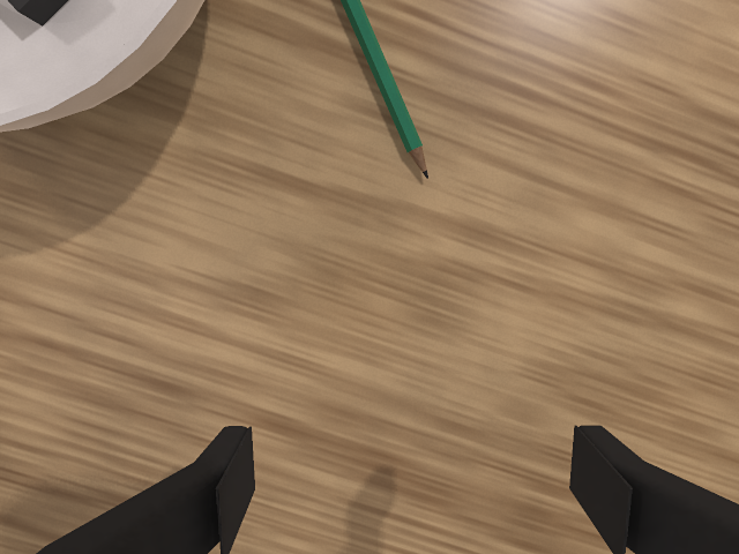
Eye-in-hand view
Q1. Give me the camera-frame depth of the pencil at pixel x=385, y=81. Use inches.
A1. Looks like 7.4 in.

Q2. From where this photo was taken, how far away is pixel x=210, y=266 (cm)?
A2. Its depth is about 20.4 cm.

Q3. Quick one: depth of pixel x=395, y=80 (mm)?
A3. That's 194 mm.

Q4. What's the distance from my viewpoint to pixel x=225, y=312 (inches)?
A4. That's 8.1 in.

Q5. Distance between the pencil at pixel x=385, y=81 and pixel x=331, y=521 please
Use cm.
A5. About 21.0 cm.

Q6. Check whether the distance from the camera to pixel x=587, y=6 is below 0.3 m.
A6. Yep.

